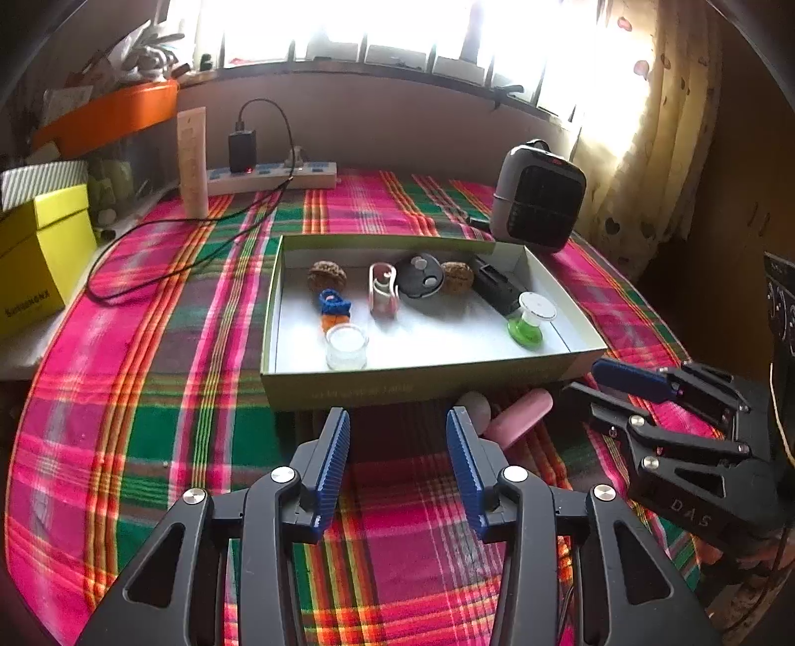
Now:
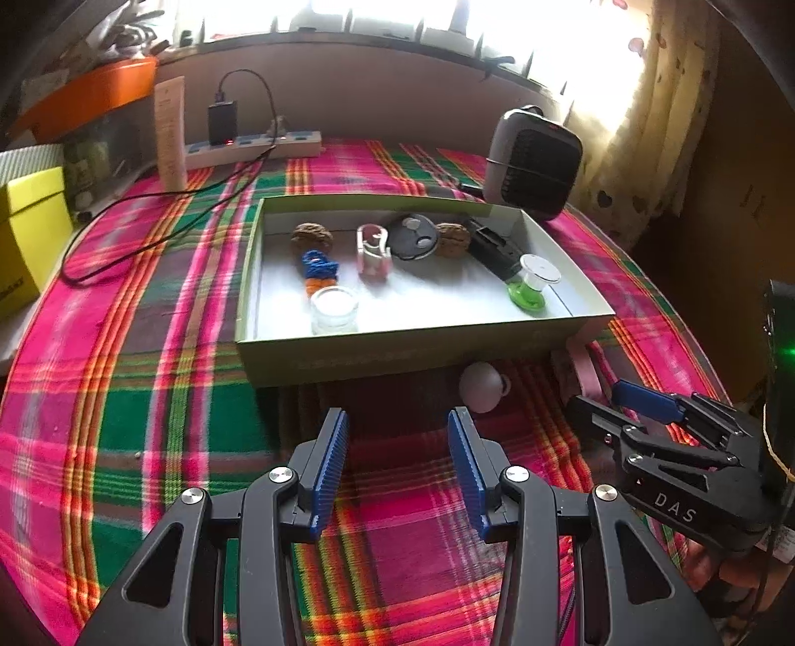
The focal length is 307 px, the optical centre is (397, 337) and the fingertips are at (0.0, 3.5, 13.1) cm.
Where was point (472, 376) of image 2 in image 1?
[469, 401]
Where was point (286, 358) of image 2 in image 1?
[303, 388]
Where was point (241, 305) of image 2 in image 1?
[263, 337]
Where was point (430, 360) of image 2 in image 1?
[431, 392]
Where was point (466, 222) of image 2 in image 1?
[471, 260]
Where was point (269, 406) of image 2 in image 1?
[287, 428]
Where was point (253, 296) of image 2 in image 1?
[273, 328]
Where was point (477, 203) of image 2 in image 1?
[483, 240]
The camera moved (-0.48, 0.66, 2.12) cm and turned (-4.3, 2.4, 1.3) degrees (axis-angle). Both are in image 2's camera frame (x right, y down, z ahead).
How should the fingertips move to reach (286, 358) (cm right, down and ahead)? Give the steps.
Same point in image 1: (303, 388)
Lens distortion: small
With the camera's turn undone = (303, 388) rotated by (4.3, -2.4, -1.3) degrees = (291, 367)
Disparity in y = 367 − 358 = 9 px, too small to triangulate
Estimated depth ≈ 12.6 cm
Right of the camera ≈ -4.8 cm
Down from the camera ≈ 0.9 cm
Offset = (right, down, depth) − fingertips = (-4.8, 0.9, 12.6) − (0.0, 3.5, 13.1) = (-4.8, -2.6, -0.5) cm
Between the fingers? no
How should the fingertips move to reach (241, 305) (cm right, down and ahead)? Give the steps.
Same point in image 1: (263, 337)
Lens distortion: too large to triangulate
Estimated depth ≈ 12.6 cm
Right of the camera ≈ -7.1 cm
Down from the camera ≈ -1.5 cm
Offset = (right, down, depth) − fingertips = (-7.1, -1.5, 12.6) − (0.0, 3.5, 13.1) = (-7.1, -5.0, -0.5) cm
Between the fingers? no
